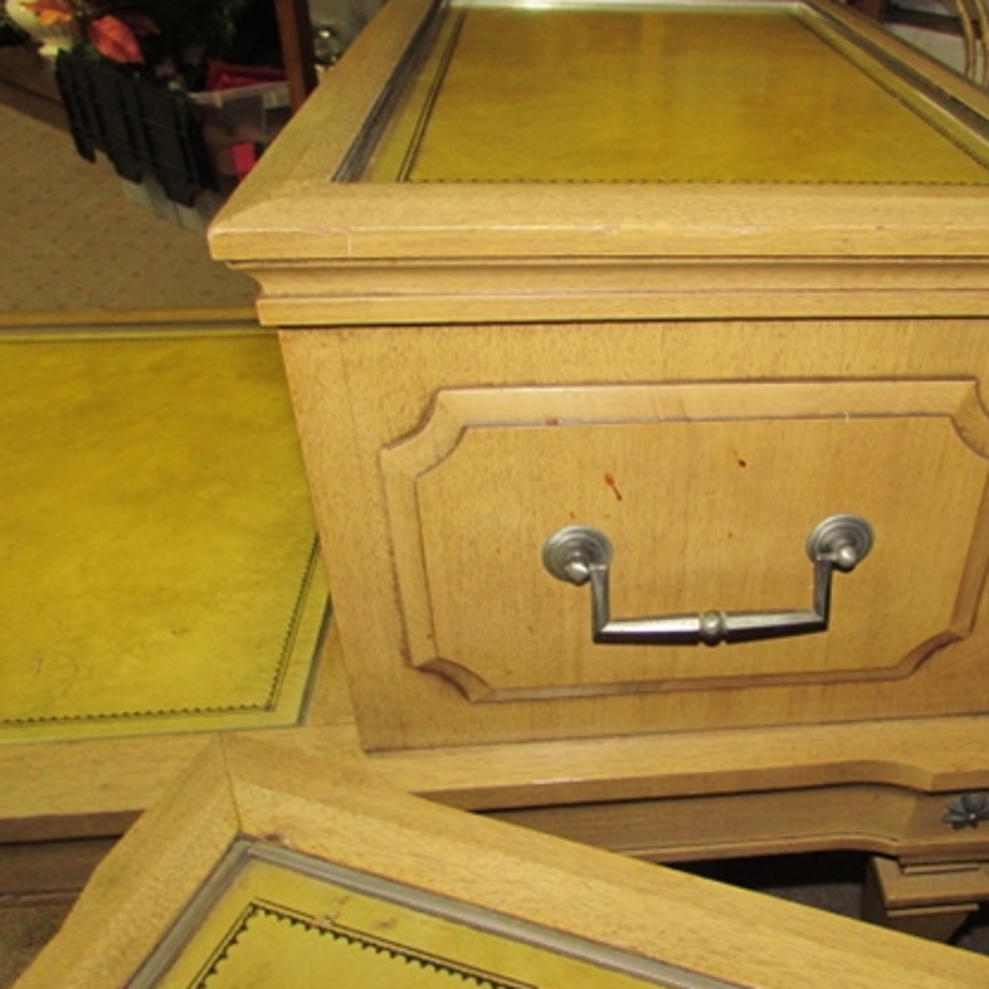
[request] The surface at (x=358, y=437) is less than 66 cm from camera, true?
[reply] Yep
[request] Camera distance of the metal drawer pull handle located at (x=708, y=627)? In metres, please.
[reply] Close to 0.512 m.
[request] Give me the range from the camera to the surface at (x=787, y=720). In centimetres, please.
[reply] It's roughly 58.3 cm from the lens.
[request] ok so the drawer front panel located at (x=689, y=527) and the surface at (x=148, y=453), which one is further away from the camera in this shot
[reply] The surface at (x=148, y=453) is deeper.
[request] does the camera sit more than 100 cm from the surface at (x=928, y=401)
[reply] Nope
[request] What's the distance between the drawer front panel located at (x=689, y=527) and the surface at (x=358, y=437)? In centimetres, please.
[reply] It comes to 12.5 cm.
